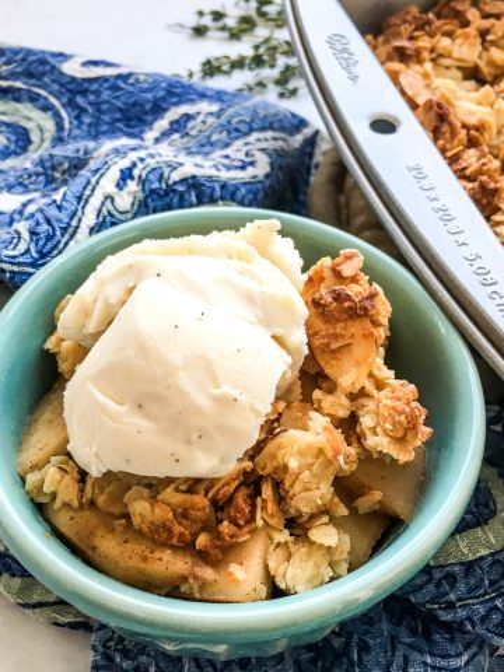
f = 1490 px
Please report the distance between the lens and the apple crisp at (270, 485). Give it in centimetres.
approximately 34.8 cm

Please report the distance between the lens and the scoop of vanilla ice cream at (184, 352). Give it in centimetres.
approximately 34.0 cm

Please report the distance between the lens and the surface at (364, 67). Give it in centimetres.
approximately 45.9 cm

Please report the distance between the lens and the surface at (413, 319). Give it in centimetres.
approximately 39.1 cm

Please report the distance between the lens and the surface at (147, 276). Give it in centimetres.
approximately 35.5 cm

